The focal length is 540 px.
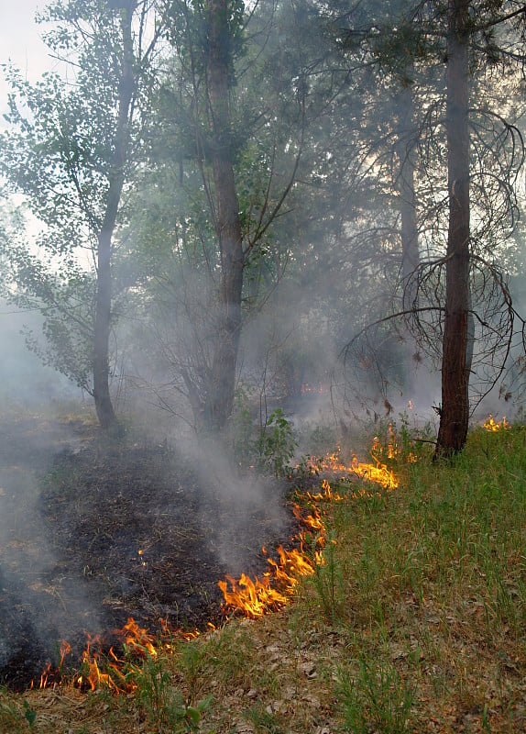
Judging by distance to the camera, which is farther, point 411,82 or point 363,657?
point 411,82

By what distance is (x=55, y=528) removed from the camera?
674cm

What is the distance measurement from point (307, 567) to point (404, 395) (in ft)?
36.4

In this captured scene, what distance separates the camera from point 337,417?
13.2m

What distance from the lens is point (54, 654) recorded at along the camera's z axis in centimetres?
439

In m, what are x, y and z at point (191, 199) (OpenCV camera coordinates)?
(-1.24, -2.88, 9.26)

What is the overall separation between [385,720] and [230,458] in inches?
206

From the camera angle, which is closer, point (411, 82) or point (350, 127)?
point (411, 82)

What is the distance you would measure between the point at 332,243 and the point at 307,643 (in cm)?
1067

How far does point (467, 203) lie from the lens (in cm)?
774

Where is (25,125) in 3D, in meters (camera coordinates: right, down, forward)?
(-4.84, -4.91, 10.95)

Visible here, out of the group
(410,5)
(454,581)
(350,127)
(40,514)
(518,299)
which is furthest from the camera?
(518,299)

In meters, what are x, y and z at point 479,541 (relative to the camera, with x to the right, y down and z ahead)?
(2.00, 1.61, 4.96)

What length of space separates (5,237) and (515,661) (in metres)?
12.4

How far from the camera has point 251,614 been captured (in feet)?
16.3

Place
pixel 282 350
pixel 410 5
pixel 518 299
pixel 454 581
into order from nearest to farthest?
1. pixel 454 581
2. pixel 410 5
3. pixel 282 350
4. pixel 518 299

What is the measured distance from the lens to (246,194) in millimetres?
9859

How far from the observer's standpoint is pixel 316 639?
4289mm

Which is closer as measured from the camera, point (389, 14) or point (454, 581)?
point (454, 581)

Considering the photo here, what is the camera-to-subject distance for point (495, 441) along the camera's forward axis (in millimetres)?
8594

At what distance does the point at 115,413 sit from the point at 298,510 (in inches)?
347

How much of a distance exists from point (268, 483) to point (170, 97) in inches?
248

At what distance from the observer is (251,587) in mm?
5215
